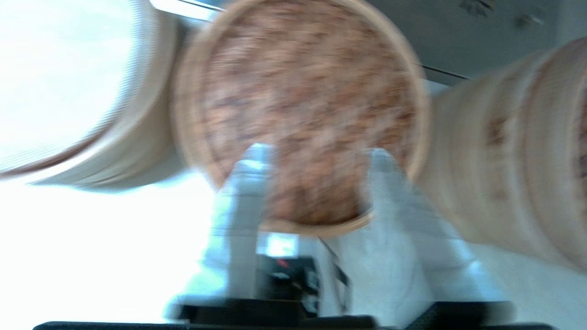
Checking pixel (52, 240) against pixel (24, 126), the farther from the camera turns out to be pixel (52, 240).
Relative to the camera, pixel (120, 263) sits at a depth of 39 centimeters.
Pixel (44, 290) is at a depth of 38 centimeters.
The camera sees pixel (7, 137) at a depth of 24 centimeters.
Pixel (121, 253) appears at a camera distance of 40 centimeters.
